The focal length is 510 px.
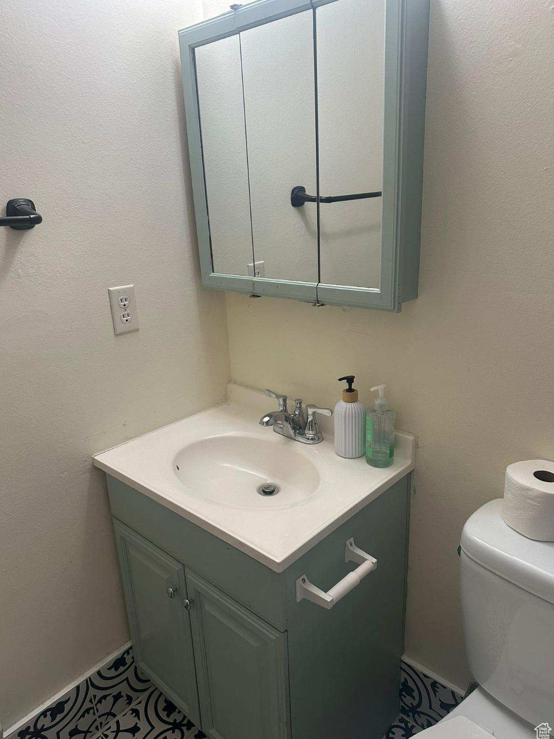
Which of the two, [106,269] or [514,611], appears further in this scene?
[106,269]

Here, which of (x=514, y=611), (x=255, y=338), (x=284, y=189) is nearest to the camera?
(x=514, y=611)

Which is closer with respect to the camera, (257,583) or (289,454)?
(257,583)

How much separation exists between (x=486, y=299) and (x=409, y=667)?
1081 millimetres

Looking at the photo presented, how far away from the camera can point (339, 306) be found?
1.25m

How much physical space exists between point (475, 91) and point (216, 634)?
1301mm

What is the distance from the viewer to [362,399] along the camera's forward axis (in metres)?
1.38

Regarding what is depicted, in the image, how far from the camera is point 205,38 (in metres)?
1.28

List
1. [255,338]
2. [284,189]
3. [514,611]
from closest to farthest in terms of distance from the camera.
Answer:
1. [514,611]
2. [284,189]
3. [255,338]

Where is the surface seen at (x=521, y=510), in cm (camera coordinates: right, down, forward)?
(48, 28, 101)

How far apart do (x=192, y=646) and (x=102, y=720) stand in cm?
46

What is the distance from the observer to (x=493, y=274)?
42.3 inches

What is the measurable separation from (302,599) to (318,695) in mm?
295

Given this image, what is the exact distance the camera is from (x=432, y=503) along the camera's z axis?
1.31 meters

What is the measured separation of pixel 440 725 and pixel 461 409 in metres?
0.65

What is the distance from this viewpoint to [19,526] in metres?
1.27

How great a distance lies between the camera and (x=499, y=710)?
3.45 ft

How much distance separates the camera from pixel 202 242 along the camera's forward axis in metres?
1.48

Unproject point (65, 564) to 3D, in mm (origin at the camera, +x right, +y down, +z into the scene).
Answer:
(-570, 524, 1381)

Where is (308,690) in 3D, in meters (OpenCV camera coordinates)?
(0.07, 0.69, 1.11)

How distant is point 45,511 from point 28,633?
33cm

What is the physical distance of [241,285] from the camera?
1418mm
